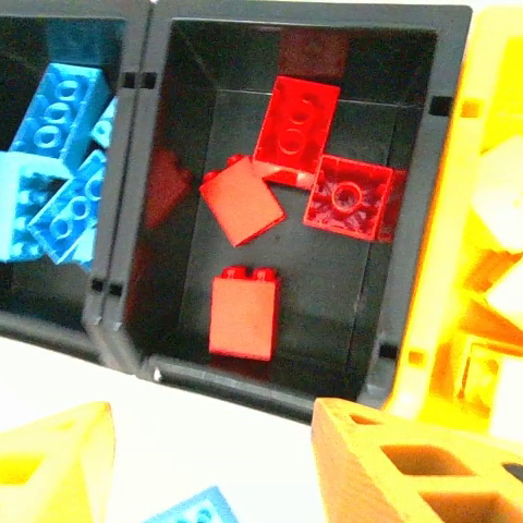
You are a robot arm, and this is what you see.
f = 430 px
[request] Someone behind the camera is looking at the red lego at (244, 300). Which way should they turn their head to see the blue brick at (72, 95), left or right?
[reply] Left.
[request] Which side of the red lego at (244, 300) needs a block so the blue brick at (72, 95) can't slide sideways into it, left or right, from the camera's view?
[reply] Left.
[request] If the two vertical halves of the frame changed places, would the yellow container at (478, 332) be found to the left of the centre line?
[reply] Yes.
